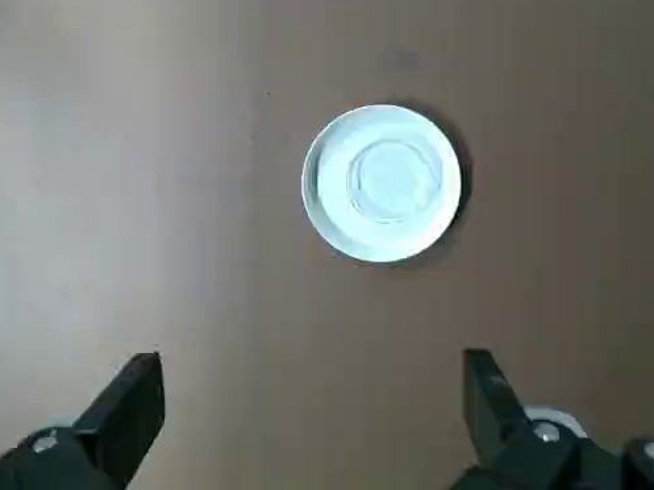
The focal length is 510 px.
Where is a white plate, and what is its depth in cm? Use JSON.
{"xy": [379, 167], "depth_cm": 60.7}
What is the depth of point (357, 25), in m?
0.59
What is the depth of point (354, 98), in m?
0.60
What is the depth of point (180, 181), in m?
0.62
